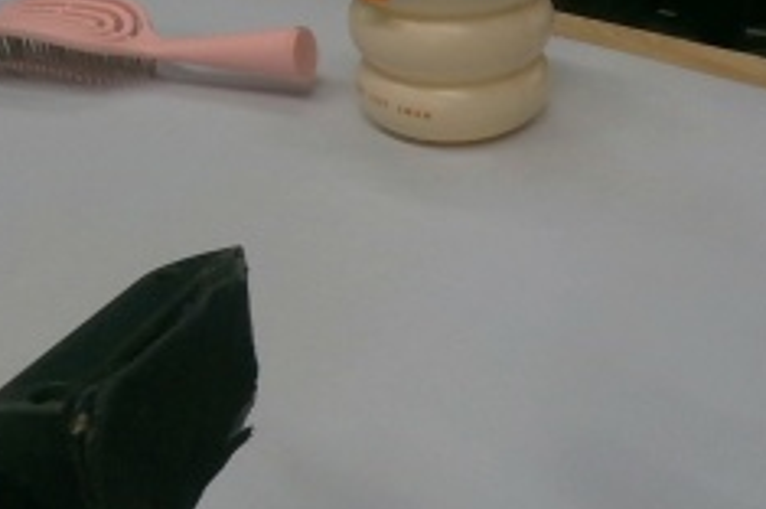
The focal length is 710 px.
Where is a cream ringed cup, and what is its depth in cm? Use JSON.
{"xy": [451, 4], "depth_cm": 30.8}
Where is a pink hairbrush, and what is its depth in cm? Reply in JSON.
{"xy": [128, 37], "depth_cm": 40.2}
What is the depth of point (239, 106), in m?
0.391
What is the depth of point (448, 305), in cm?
26.1
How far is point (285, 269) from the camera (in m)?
0.279
